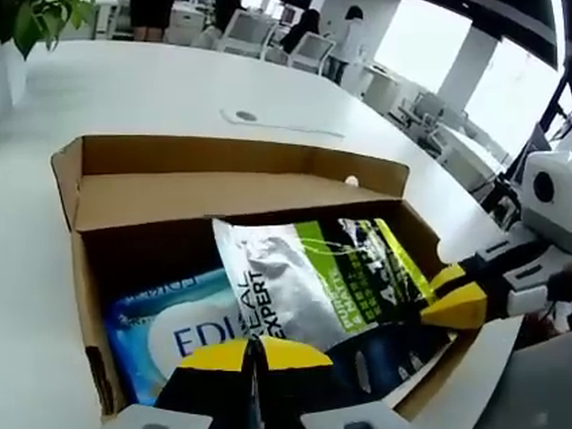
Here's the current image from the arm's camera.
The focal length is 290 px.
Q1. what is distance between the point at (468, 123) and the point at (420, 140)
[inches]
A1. 40.0 in

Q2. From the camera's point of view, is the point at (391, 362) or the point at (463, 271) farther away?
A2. The point at (463, 271)

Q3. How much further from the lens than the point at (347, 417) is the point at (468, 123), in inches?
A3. 152.4 in

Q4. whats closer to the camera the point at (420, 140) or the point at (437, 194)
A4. The point at (437, 194)

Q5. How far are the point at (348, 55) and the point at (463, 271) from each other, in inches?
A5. 152.5 in

